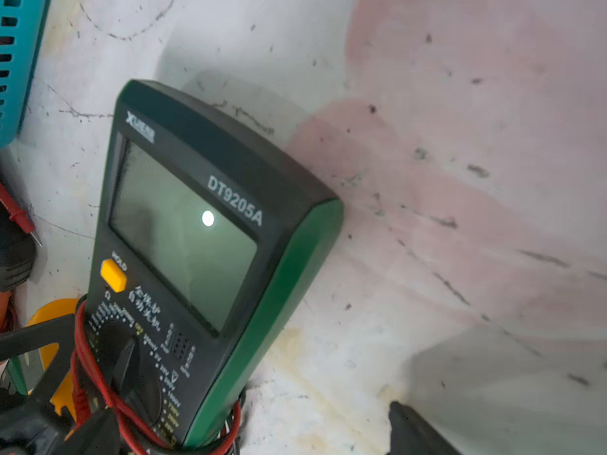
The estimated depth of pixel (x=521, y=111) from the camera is 8.0 cm.
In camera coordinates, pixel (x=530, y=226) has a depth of 8.3 cm.
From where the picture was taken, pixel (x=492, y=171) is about 8.4 cm away.
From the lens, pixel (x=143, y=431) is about 11.6 cm away.
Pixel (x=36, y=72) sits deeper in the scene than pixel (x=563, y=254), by 10.2 cm.
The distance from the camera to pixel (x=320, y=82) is 9.8 cm.
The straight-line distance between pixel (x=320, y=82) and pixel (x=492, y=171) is 4.9 cm.
